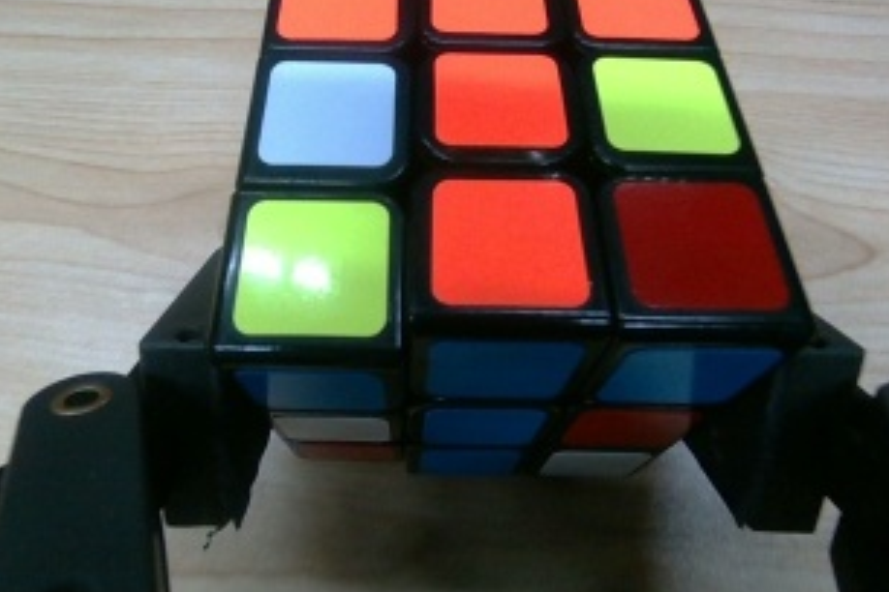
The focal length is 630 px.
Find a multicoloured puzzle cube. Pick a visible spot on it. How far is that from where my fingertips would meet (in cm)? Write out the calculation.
Where the fingertips would meet: pixel (452, 286), depth ≈ 11.2 cm
Multicoloured puzzle cube: pixel (512, 288), depth ≈ 5.5 cm
Forward = object depth - fingertip depth = 5.5 - 11.2 = -5.7 cm
Right of the fingertips ≈ 0.1 cm
Down from the fingertips ≈ -0.3 cm
Total distance = sqrt(forward^2 + right^2 + down^2) = sqrt((-5.7)^2 + 0.1^2 + (-0.3)^2) = 5.7 cm
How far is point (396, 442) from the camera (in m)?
0.078
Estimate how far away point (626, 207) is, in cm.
6.0
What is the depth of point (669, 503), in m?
0.101
